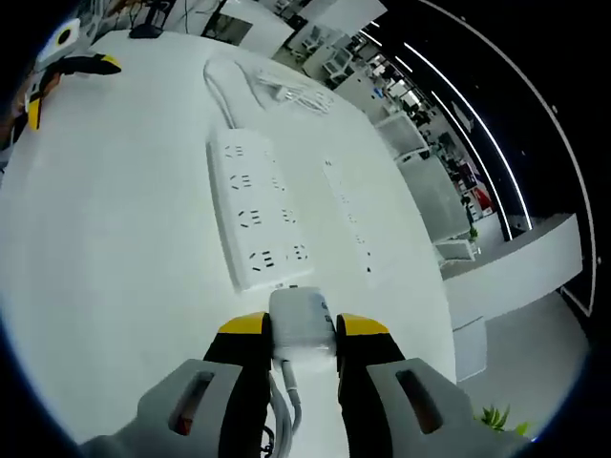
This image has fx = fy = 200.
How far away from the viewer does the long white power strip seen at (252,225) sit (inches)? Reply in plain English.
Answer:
The camera is separated from the long white power strip seen at (252,225) by 7.9in.
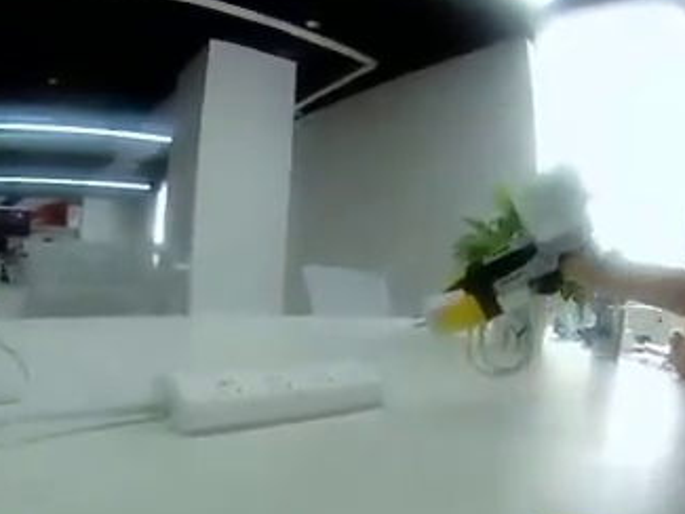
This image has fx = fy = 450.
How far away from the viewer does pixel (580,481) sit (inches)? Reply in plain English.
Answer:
The camera is separated from pixel (580,481) by 10.1in.
